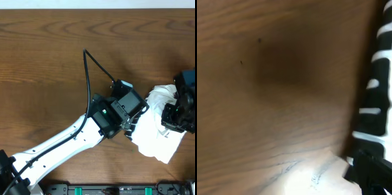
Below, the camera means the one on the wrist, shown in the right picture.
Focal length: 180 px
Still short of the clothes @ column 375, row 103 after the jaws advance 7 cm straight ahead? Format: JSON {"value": true}
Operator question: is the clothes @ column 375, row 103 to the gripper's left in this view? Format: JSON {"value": false}
